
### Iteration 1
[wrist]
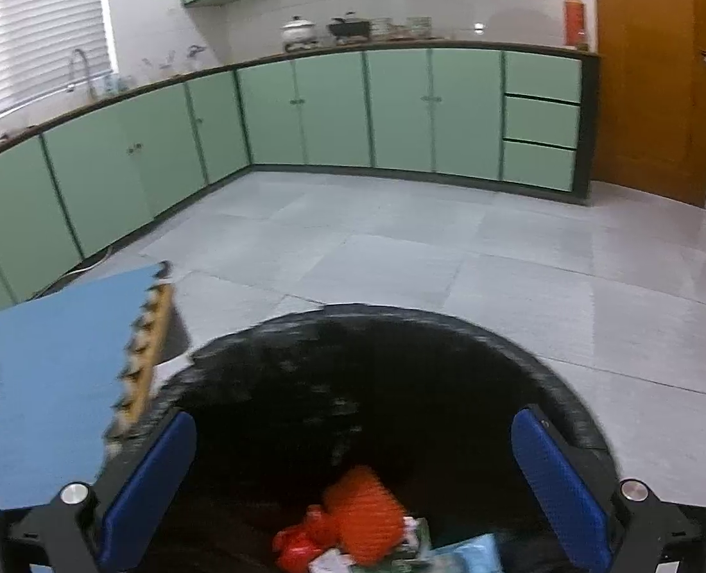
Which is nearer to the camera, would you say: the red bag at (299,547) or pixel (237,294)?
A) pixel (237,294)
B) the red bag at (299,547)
B) the red bag at (299,547)
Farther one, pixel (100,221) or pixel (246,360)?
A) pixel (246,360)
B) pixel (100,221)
B) pixel (100,221)

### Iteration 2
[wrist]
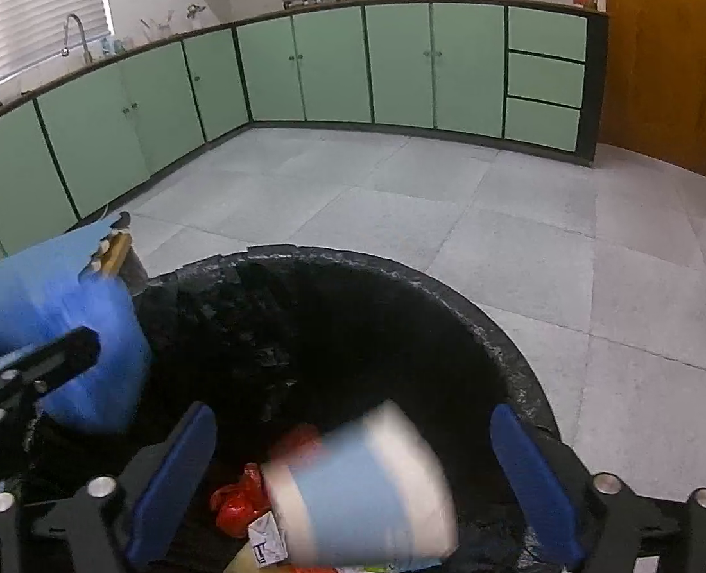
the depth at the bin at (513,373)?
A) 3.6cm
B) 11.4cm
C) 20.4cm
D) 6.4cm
C) 20.4cm
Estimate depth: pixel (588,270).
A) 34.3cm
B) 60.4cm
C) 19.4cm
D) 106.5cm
D) 106.5cm
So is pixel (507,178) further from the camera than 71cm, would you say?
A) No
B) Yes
B) Yes
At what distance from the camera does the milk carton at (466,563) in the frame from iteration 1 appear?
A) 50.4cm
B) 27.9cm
B) 27.9cm
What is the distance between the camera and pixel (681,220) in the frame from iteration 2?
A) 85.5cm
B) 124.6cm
B) 124.6cm
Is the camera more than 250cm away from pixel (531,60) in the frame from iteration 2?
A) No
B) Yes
A) No
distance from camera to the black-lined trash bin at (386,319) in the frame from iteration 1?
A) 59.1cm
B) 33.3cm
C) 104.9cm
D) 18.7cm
B) 33.3cm
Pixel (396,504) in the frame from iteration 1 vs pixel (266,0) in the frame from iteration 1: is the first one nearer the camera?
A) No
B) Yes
B) Yes
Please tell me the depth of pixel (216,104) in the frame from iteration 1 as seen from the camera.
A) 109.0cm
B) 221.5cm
B) 221.5cm
